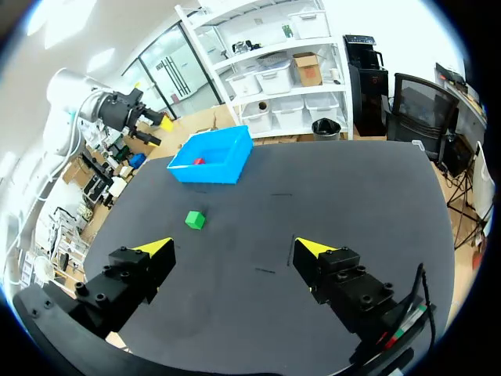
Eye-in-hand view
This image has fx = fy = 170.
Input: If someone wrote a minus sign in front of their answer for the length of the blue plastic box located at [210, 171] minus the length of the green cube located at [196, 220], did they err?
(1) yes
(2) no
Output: 1
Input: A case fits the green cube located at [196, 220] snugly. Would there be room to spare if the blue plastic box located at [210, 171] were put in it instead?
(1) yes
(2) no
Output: 2
